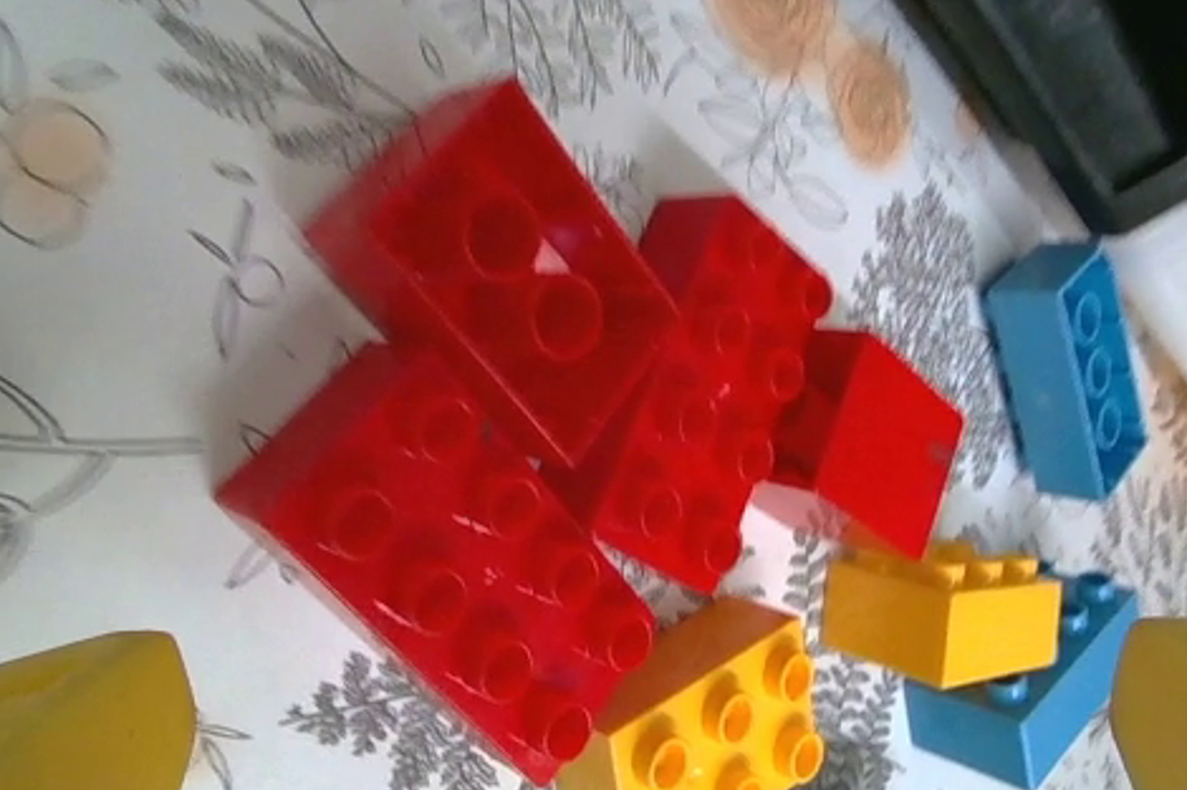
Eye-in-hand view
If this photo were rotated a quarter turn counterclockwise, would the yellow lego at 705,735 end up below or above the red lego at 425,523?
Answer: above
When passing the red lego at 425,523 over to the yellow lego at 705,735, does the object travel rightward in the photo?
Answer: yes
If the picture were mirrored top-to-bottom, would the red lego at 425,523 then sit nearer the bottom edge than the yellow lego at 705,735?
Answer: yes
